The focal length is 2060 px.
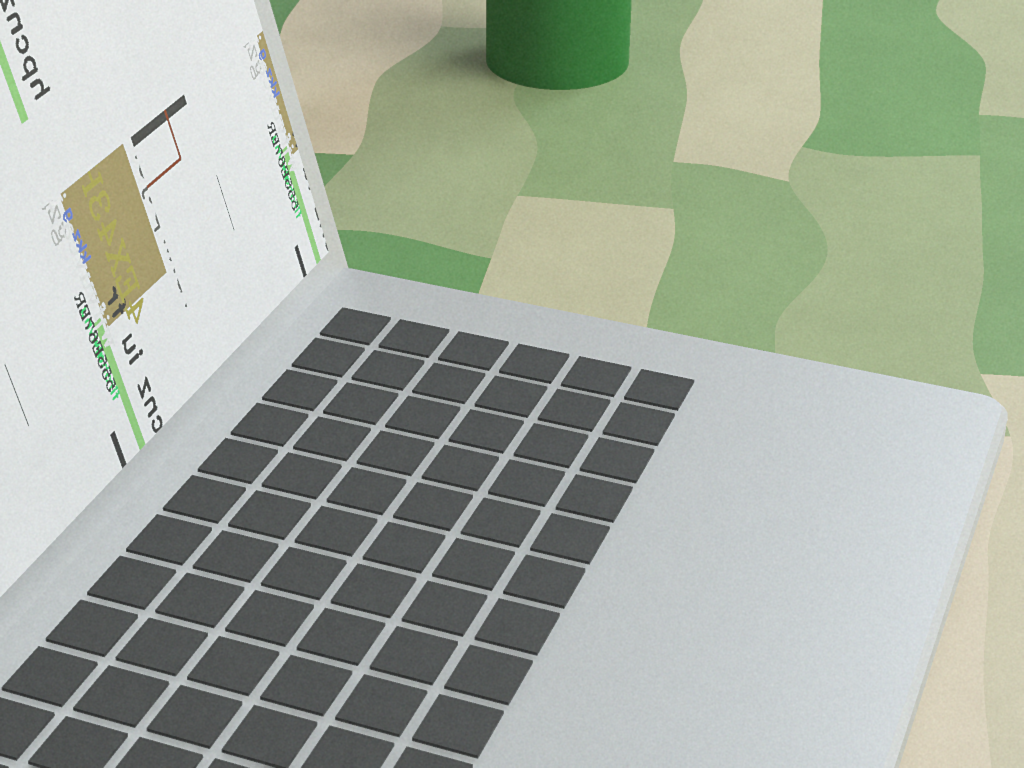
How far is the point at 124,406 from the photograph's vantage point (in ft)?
1.767

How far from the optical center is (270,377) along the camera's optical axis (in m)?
0.592

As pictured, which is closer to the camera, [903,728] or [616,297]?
[903,728]

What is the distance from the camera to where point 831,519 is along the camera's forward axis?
1.758 feet

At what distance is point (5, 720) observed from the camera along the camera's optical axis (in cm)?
46.6

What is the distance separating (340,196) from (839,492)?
241mm

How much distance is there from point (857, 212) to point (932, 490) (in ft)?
0.596

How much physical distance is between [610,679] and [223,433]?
0.144m

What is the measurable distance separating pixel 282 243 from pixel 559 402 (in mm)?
99

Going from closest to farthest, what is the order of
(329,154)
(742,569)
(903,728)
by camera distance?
(903,728) → (742,569) → (329,154)

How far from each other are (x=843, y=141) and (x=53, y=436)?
1.156ft

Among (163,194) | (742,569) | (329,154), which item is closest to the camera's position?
(742,569)

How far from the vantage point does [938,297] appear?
65.8cm

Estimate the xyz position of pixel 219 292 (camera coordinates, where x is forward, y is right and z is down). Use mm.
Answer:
(581, -82, -26)

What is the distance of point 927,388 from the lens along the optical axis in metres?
0.590

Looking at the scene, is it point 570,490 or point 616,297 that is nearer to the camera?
point 570,490

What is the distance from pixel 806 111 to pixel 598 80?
8.1 cm

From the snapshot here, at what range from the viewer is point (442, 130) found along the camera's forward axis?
2.488ft

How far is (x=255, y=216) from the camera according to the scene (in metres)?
0.599

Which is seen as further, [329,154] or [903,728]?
[329,154]

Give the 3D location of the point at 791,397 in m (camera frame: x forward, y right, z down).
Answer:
(0.585, 0.079, 0.004)

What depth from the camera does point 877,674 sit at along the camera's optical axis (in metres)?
0.484

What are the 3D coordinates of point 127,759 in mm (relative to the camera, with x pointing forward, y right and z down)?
(456, -85, 83)
